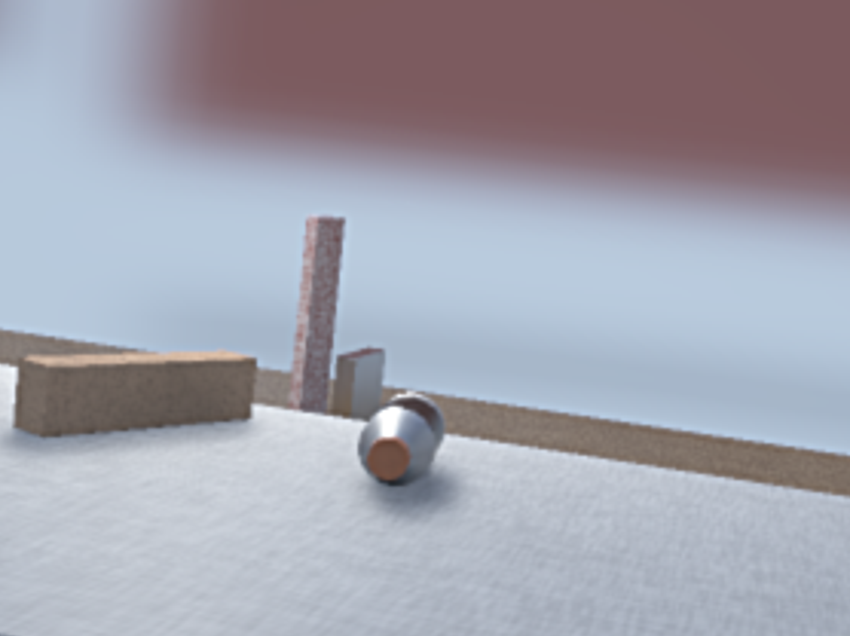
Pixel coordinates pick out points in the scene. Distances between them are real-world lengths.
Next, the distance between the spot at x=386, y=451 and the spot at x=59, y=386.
approximately 27.8 cm
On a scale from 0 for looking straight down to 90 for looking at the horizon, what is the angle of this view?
approximately 84 degrees
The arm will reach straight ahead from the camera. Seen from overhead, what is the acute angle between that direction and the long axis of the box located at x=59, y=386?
approximately 41 degrees
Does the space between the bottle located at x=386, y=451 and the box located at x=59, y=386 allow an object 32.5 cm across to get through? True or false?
false
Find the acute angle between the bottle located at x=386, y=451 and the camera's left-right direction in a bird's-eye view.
approximately 83 degrees
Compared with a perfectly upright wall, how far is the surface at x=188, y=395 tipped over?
approximately 0 degrees
